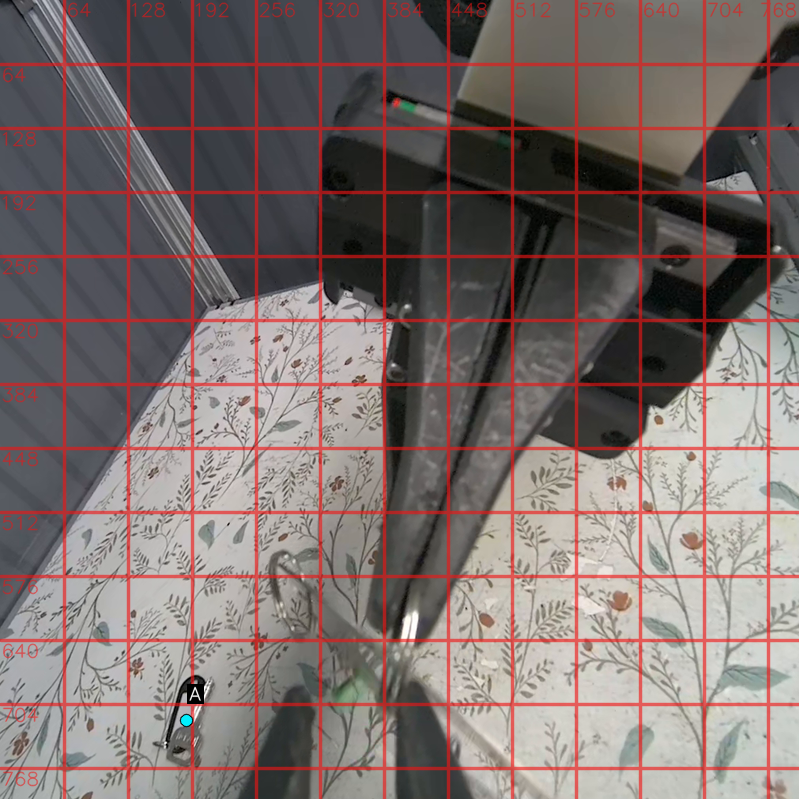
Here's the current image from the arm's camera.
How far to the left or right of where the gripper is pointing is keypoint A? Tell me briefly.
Estimate: 4.5 inches left.
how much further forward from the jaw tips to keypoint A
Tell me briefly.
Keypoint A: 7.3 inches.
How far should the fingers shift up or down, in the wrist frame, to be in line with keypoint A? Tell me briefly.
You need 10.5 inches down.
